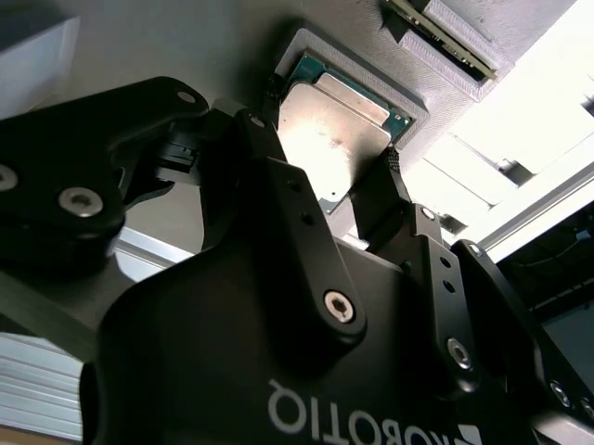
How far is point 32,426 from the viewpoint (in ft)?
1.38

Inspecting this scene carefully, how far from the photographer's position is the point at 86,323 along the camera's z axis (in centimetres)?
6.2

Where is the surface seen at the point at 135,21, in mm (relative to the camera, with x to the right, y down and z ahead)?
(-57, -72, 131)

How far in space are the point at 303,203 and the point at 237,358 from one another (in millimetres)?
41

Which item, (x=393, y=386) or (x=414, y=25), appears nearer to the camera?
(x=393, y=386)

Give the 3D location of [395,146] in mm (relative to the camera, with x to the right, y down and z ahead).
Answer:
(42, -31, 152)

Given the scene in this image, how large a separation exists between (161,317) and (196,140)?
64 mm

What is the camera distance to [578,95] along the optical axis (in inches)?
5.90

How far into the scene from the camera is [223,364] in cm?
6.0

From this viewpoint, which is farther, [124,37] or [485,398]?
[124,37]

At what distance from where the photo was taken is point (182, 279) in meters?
0.07

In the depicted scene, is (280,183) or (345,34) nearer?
(280,183)

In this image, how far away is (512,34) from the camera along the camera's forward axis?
0.13 m

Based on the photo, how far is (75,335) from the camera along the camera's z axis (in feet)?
0.21

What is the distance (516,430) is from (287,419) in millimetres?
57

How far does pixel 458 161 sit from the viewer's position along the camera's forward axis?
173mm

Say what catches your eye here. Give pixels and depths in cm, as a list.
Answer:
- thin green memory stick (445, 39): 10.8 cm
- cpu (336, 120): 14.0 cm

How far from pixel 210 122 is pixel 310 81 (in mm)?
40
